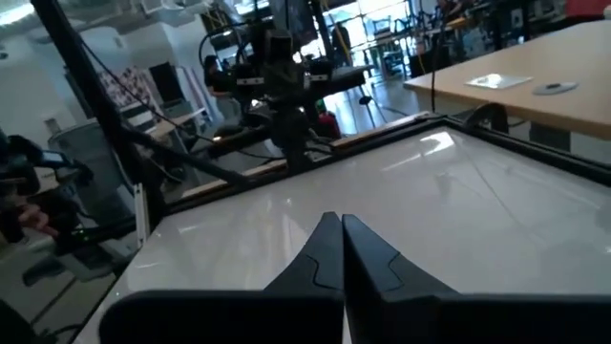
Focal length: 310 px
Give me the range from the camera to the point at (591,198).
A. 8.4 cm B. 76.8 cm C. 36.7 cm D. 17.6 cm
C

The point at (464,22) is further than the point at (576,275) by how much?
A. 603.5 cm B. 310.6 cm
B

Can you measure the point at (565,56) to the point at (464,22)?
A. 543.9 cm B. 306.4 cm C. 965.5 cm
B

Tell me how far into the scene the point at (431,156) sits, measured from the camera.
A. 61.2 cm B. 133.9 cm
A

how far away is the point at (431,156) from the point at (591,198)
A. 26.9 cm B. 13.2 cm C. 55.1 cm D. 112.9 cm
A

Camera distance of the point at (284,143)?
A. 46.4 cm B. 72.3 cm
B

